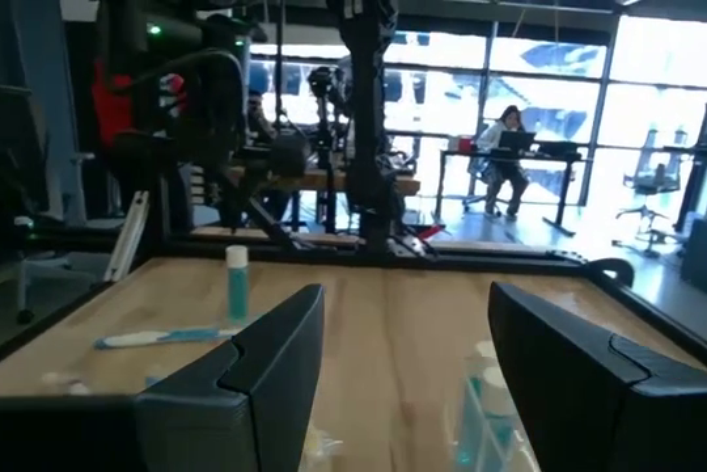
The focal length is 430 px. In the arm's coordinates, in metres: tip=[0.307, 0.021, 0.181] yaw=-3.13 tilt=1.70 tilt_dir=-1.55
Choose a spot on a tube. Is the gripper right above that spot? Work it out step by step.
Tube: at (236, 281)
Where the gripper would land: below the image
Offset right in the image ≈ -0.163 m
Offset up in the image ≈ 0.349 m
Image right, in the arm's axes = (cos(yaw), sin(yaw)) = (cos(-3.13), sin(-3.13)) = (-1.000, -0.012)
Image up, in the arm's axes = (-sin(yaw), cos(yaw)) = (0.012, -1.000)
Move = offset right × image right + offset up × image up = -0.163 × (-1.000, -0.012) + 0.349 × (0.012, -1.000) = (0.167, -0.347) m
New position = tip + move = (0.307, 0.021) + (0.167, -0.347) = (0.474, -0.326) m
Length of the move = √(0.167² + (-0.347)²) = 0.385 m
Lined up (within 0.02 m)? 0.385 ≥ 0.02, so no
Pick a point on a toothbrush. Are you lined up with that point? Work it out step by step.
Toothbrush: at (156, 336)
Where the gripper would land: below the image
Offset right in the image ≈ -0.235 m
Offset up in the image ≈ 0.306 m
Image right, in the arm's axes = (cos(yaw), sin(yaw)) = (cos(-3.13), sin(-3.13)) = (-1.000, -0.012)
Image up, in the arm's axes = (-sin(yaw), cos(yaw)) = (0.012, -1.000)
Move = offset right × image right + offset up × image up = -0.235 × (-1.000, -0.012) + 0.306 × (0.012, -1.000) = (0.239, -0.303) m
New position = tip + move = (0.307, 0.021) + (0.239, -0.303) = (0.546, -0.282) m
Length of the move = √(0.239² + (-0.303)²) = 0.386 m
Lined up (within 0.02 m)? 0.386 ≥ 0.02, so no
